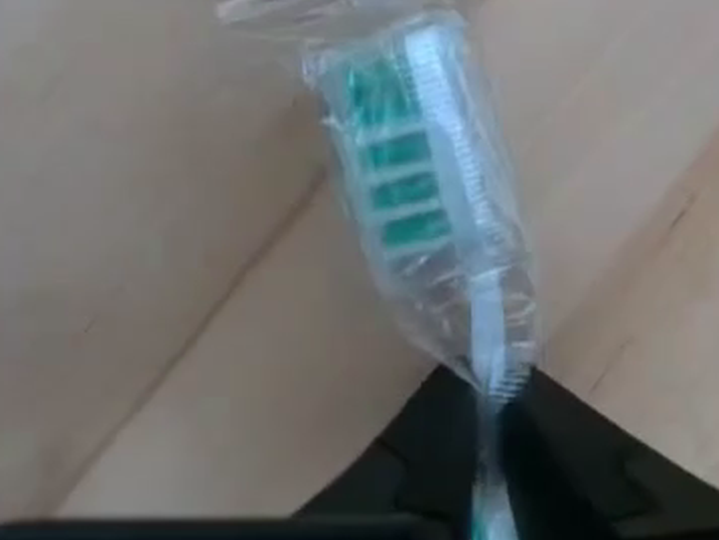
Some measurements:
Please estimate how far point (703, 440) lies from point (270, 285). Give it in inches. About 3 inches.
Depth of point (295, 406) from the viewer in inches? About 4 inches.
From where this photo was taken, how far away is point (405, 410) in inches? About 3 inches.
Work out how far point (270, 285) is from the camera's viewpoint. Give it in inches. About 4 inches.
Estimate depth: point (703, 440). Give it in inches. About 4 inches.
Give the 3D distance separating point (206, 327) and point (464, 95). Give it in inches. About 2 inches.
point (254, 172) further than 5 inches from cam Nope.
